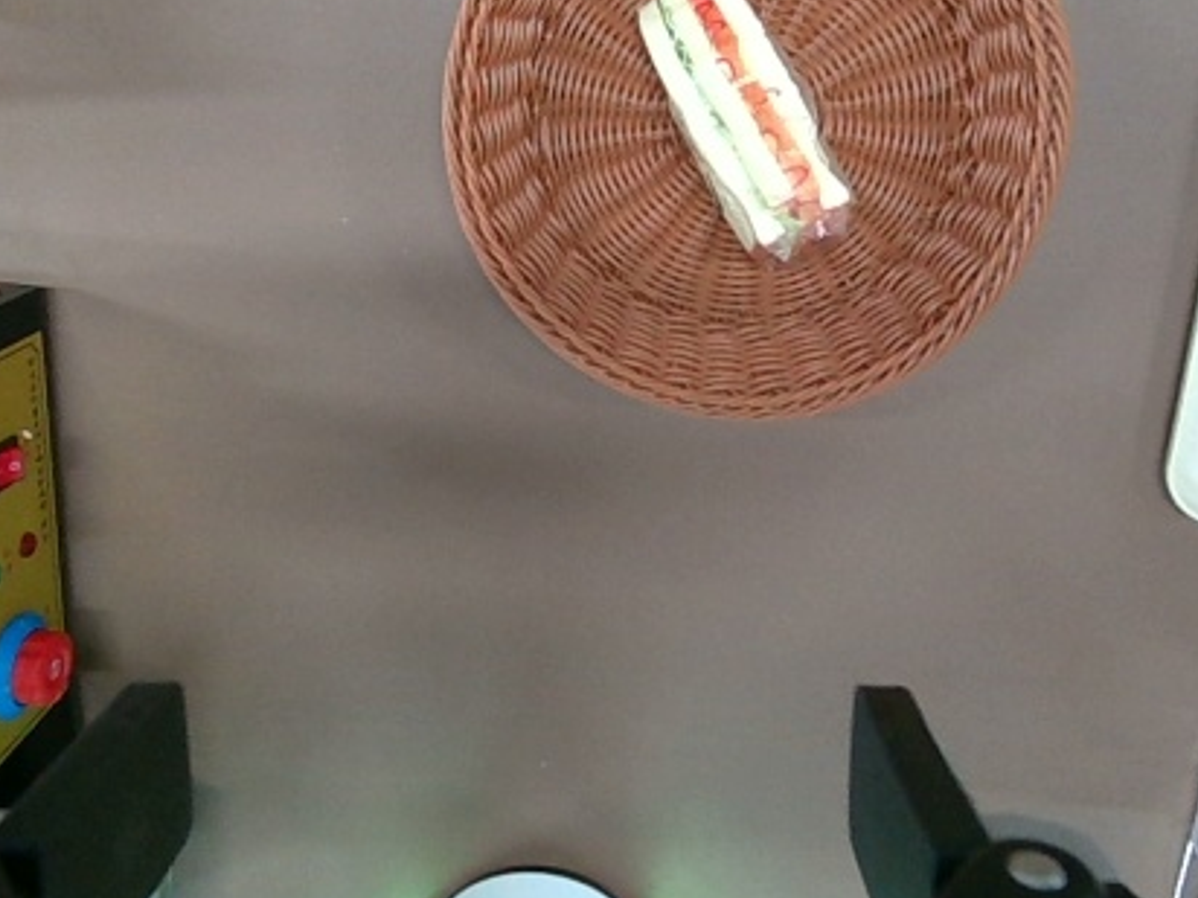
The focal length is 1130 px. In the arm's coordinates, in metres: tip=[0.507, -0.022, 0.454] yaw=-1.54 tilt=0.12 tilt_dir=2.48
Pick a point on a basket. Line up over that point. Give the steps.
Basket: pixel (548, 236)
Where the gripper would land: (647, 226)
Gap right in the image ≈ -0.050 m
Gap up in the image ≈ -0.003 m
Image right, in the arm's axes = (cos(yaw), sin(yaw)) = (cos(-1.54), sin(-1.54)) = (0.031, -1.000)
Image up, in the arm's axes = (-sin(yaw), cos(yaw)) = (1.000, 0.031)
Move = gap right * image right + gap up * image up = -0.050 * (0.031, -1.000) + (-0.003) * (1.000, 0.031) = (-0.005, 0.050) m
Goal = tip + move = (0.507, -0.022) + (-0.005, 0.050) = (0.502, 0.028) m
Length of the move = sqrt((-0.005)^2 + 0.050^2) = 0.050 m
Lined up before moving (within 0.02 m)? 0.050 >= 0.02, so no
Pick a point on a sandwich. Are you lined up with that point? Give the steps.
Sandwich: pixel (742, 108)
Where the gripper would land: (647, 226)
Gap right in the image ≈ 0.045 m
Gap up in the image ≈ 0.065 m
Image right, in the arm's axes = (cos(yaw), sin(yaw)) = (cos(-1.54), sin(-1.54)) = (0.031, -1.000)
Image up, in the arm's axes = (-sin(yaw), cos(yaw)) = (1.000, 0.031)
Move = gap right * image right + gap up * image up = 0.045 * (0.031, -1.000) + 0.065 * (1.000, 0.031) = (0.066, -0.043) m
Goal = tip + move = (0.507, -0.022) + (0.066, -0.043) = (0.573, -0.065) m
Length of the move = sqrt(0.066^2 + (-0.043)^2) = 0.079 m
Lined up (within 0.02 m)? 0.079 >= 0.02, so no
